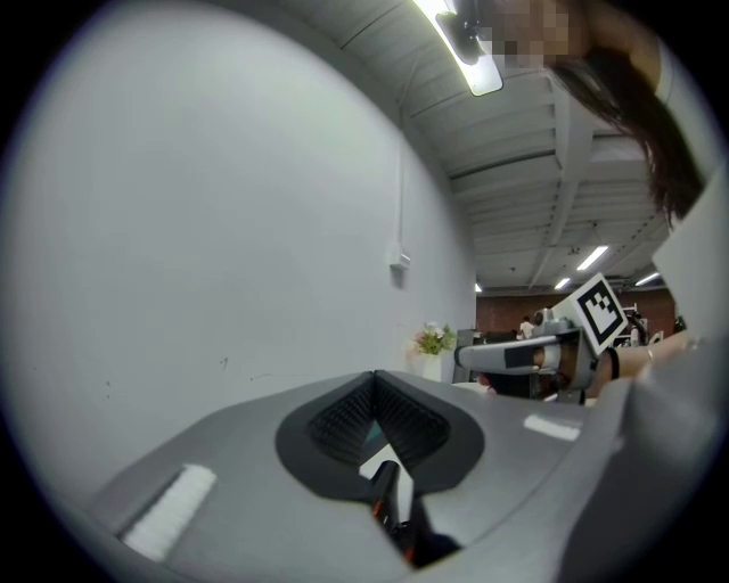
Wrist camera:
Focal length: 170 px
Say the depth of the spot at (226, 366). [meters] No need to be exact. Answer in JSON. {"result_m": 0.26}
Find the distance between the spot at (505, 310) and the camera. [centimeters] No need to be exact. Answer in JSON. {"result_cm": 413}
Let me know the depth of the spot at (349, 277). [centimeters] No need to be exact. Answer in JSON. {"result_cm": 49}
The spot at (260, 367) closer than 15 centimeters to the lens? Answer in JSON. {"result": false}
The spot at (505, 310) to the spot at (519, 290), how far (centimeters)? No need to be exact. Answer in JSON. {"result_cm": 69}
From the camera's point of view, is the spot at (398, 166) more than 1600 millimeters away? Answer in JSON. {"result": false}
